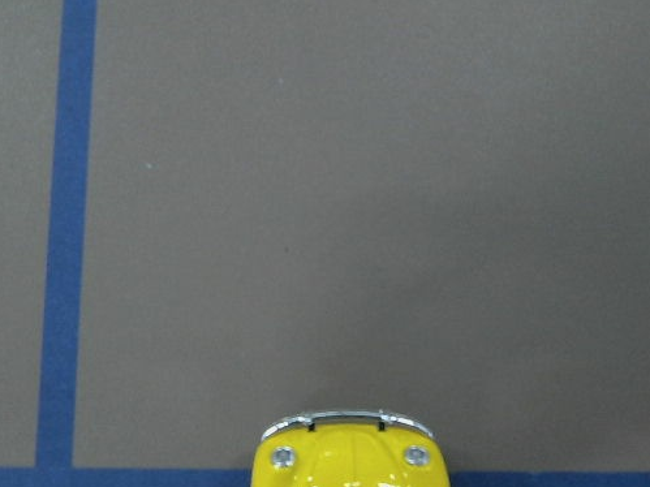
The z-distance from the camera to pixel (331, 224) is 18.0 cm.
From the lens, pixel (7, 30) is about 18.2 cm away.
The z-distance from the camera to pixel (43, 396) is 16.6 cm.
By my estimate, pixel (13, 103) is 17.8 cm from the camera.
The camera sees pixel (618, 215) at a depth of 18.6 cm.
The straight-line distance between pixel (43, 396) and pixel (331, 224) is 9.6 cm.
